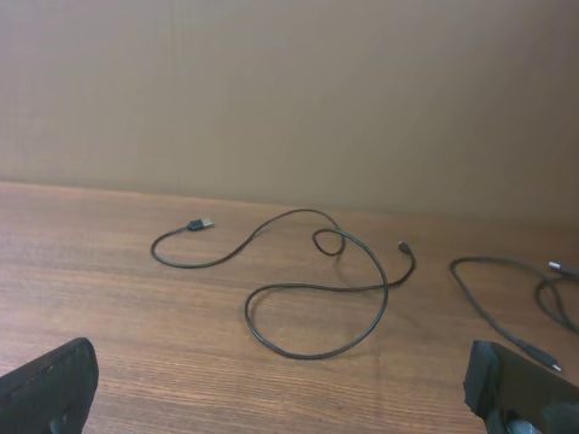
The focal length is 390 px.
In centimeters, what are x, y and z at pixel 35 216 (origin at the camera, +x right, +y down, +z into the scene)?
(-36.1, -0.1, 55.1)

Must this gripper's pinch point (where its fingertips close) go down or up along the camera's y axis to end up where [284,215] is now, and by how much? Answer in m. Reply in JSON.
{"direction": "up", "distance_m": 0.037}

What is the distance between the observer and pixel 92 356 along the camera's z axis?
3.69 inches

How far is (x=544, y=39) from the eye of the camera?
522 millimetres

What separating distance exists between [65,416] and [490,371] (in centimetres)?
9.3

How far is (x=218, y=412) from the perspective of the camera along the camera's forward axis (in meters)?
0.288

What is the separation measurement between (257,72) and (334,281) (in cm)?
32.2

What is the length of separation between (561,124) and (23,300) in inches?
28.42

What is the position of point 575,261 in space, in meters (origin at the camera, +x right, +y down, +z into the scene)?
(0.388, 0.060, 0.526)

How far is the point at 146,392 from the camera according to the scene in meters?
0.299

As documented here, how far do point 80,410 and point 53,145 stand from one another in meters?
0.669

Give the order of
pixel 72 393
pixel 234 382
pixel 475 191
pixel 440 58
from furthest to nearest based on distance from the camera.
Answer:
pixel 475 191, pixel 440 58, pixel 234 382, pixel 72 393

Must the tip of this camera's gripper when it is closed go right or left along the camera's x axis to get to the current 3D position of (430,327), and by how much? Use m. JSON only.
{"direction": "right", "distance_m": 0.140}

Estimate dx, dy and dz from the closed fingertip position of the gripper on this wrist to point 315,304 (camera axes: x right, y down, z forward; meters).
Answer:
(0.028, 0.057, 0.315)

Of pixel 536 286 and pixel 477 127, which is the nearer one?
pixel 536 286

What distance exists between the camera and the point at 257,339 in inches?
14.13

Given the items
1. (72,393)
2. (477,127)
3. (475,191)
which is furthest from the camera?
(475,191)

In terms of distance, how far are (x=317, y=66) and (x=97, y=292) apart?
41.0 centimetres

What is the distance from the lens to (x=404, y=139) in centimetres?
59.4

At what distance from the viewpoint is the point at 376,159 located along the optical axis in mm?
611

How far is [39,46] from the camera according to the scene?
57.2 cm

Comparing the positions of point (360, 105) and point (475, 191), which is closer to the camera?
point (360, 105)

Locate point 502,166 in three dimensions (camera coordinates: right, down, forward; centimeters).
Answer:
(32.8, -7.7, 60.1)

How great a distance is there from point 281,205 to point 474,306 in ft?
1.067

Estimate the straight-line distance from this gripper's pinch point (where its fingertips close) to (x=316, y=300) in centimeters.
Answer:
32.7

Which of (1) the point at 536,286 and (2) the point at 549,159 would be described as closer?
(1) the point at 536,286

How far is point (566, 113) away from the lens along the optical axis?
56.1 cm
